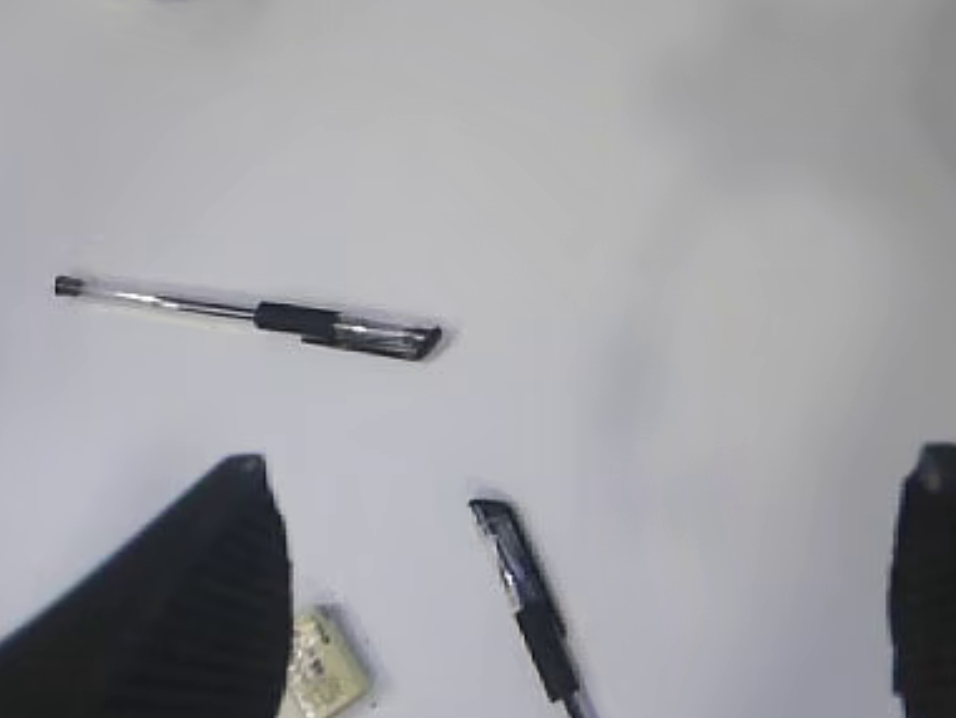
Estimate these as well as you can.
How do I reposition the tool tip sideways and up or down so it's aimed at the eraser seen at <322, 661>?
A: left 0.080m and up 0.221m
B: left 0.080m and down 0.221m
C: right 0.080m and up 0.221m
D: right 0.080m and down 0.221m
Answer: B
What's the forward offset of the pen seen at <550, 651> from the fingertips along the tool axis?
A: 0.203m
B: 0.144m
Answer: A
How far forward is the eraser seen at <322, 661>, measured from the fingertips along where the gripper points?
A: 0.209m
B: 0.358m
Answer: A
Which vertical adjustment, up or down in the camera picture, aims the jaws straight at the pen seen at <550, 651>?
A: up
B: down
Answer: B
